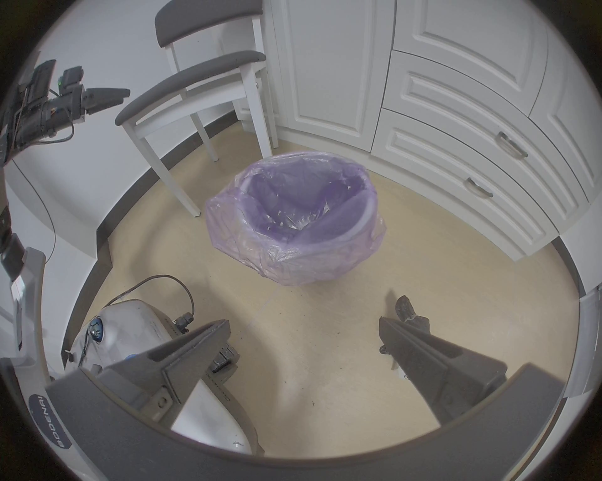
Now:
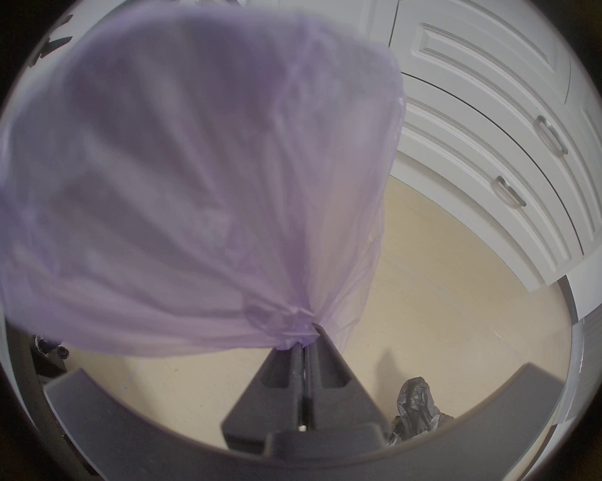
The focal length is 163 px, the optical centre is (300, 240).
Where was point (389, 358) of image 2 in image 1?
[392, 293]
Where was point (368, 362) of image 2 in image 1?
[381, 295]
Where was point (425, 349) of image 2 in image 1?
[414, 291]
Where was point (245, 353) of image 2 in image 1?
[319, 295]
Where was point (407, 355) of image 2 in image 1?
[402, 293]
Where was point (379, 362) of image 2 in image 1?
[387, 296]
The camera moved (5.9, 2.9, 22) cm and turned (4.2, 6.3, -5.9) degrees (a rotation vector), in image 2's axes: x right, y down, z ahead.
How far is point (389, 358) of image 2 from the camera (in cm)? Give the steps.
Match in image 1: (392, 293)
Lens distortion: too large to triangulate
Depth ~ 18.2 cm
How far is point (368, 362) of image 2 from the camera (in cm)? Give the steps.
Match in image 1: (381, 295)
Lens distortion: too large to triangulate
Depth ~ 18.0 cm
